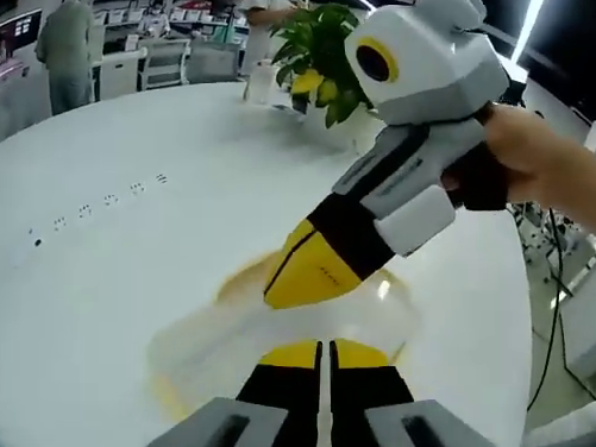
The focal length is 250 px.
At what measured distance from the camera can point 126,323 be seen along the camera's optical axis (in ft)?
0.551

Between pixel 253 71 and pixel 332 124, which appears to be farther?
pixel 253 71

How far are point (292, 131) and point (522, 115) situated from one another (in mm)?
546

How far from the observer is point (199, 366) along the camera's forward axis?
6.45 inches

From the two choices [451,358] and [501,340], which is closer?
[451,358]

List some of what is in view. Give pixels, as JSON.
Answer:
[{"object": "clear container", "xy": [218, 339]}, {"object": "white counter", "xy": [81, 287]}]

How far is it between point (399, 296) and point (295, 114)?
2.039 feet

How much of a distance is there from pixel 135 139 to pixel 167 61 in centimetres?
247.5

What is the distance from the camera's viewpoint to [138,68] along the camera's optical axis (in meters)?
1.829

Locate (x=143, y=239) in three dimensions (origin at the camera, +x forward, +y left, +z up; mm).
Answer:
(241, 172, -18)

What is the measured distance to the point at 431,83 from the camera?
8.3 cm

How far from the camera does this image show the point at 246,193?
1.143ft

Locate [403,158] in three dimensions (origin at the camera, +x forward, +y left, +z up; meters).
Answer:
(0.117, -0.053, 0.033)

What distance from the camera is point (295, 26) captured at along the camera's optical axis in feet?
1.268

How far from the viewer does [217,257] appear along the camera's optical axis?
0.829ft

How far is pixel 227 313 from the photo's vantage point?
0.683 ft

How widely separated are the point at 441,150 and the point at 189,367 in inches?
8.54

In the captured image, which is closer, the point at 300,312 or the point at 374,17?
the point at 374,17
